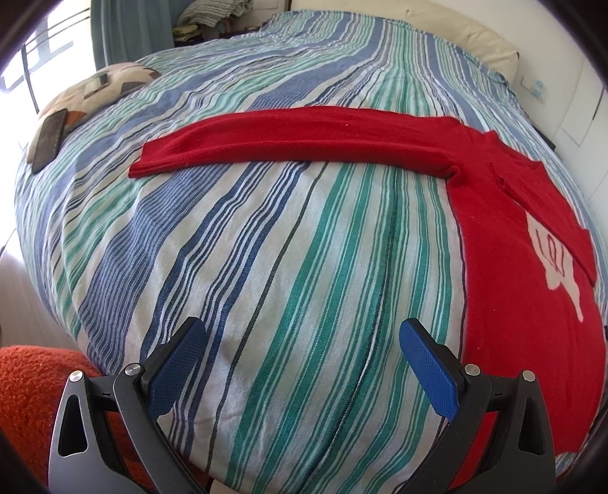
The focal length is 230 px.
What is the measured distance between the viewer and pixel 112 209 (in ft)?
0.496

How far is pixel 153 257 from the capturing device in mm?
130

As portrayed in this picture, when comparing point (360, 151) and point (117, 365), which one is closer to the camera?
point (117, 365)

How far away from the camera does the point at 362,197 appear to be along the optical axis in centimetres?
16.6

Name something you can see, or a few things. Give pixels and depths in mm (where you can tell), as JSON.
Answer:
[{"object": "orange fleece", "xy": [30, 399]}, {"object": "small red sweater", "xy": [524, 304]}, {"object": "dark phone", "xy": [48, 139]}, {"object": "patterned cushion", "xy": [95, 91]}, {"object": "striped bedspread", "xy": [285, 266], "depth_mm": 133}]

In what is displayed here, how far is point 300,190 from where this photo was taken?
165mm

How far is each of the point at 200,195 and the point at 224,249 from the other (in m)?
0.055

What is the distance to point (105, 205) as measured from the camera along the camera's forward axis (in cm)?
15.3

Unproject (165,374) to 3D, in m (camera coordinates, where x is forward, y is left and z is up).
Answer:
(0.066, 0.049, -0.044)

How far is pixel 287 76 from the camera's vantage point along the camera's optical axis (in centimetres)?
31.5

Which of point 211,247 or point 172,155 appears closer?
point 211,247

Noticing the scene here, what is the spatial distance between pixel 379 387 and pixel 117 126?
17.01 inches

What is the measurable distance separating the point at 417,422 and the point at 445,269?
101mm

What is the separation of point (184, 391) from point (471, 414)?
130 mm

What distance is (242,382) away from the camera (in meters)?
0.103

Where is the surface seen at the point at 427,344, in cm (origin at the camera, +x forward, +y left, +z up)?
(8.1, -5.2, -3.8)

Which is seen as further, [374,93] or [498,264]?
[374,93]

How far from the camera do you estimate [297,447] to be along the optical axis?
9.2 cm
